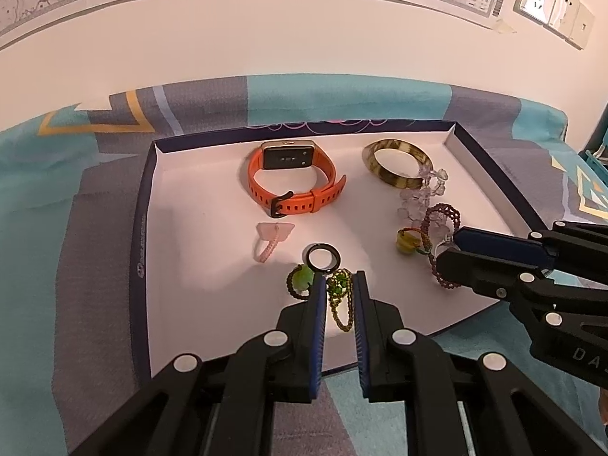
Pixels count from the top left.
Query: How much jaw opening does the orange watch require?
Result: 6.7 cm
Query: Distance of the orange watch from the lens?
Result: 22.6 cm
